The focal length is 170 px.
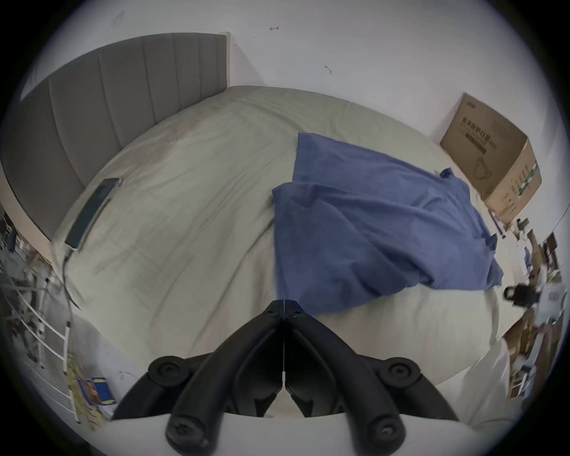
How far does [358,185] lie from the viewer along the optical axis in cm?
26.0

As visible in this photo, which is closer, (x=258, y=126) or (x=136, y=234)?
(x=136, y=234)

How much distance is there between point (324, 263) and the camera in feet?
0.53

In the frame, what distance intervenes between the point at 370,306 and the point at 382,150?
408 millimetres

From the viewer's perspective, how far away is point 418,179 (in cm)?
30.9

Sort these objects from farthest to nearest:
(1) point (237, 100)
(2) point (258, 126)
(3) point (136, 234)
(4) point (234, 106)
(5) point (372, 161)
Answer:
(1) point (237, 100)
(4) point (234, 106)
(2) point (258, 126)
(5) point (372, 161)
(3) point (136, 234)

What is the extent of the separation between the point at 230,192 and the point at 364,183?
0.720 ft

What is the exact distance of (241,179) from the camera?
239mm

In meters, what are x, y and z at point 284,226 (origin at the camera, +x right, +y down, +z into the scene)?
(-0.001, -0.003, 0.193)

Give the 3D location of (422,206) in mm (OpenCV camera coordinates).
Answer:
(263, -43, 252)

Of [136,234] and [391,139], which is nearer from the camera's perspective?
[136,234]

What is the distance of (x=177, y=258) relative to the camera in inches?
6.20

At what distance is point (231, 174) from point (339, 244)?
0.19 metres

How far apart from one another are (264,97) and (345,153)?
498 millimetres

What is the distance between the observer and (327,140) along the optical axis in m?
0.34

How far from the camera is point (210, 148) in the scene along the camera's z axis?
0.29m

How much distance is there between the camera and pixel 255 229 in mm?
190

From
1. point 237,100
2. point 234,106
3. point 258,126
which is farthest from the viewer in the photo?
point 237,100

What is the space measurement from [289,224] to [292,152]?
173 mm

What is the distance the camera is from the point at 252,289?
151mm

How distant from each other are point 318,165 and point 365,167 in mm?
105

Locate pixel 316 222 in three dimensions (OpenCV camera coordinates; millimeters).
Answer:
(35, -8, 193)

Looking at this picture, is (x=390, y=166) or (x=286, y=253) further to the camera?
(x=390, y=166)
